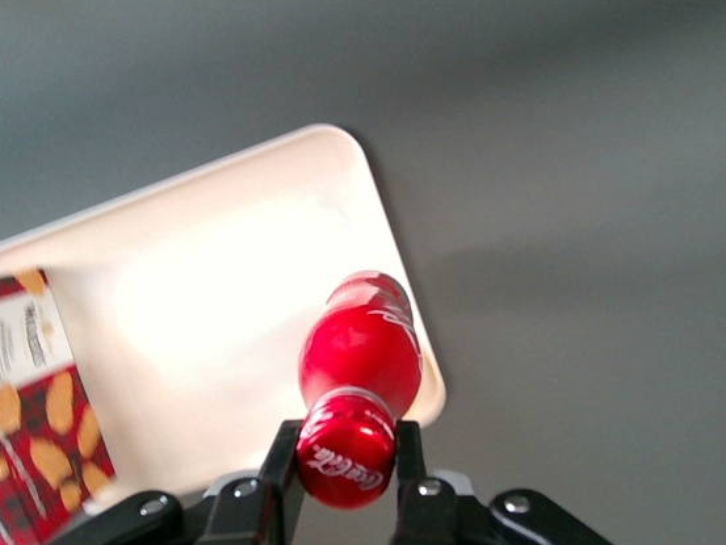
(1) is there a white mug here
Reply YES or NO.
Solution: NO
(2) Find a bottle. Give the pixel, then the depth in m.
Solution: [359, 353], 0.169 meters
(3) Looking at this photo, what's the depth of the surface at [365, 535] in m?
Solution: approx. 0.462 meters
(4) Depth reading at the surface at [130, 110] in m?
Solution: approx. 0.420 meters
